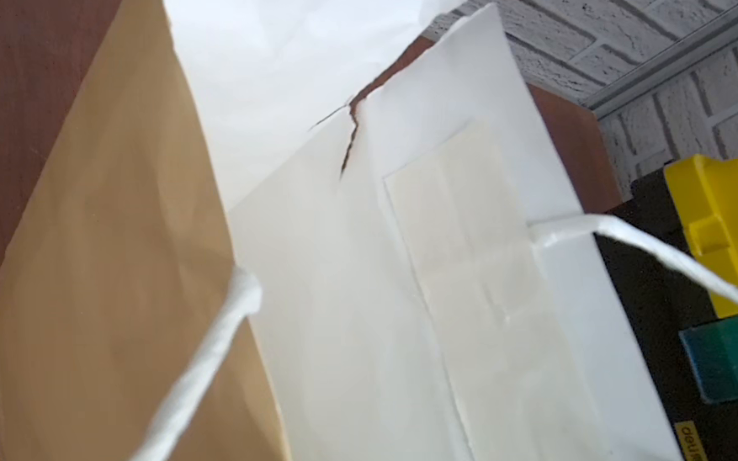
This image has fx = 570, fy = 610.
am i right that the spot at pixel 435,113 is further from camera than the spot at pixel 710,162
nope

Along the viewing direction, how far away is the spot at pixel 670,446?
18.8cm or so.

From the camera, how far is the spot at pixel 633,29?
The spot at pixel 633,29 sits about 89.2cm away.

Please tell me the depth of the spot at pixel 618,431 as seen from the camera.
18.8cm from the camera.

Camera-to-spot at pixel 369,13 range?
18.8cm or so.

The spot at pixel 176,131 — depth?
It's roughly 12.0cm from the lens.

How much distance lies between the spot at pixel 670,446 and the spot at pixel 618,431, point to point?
Approximately 1.3cm.

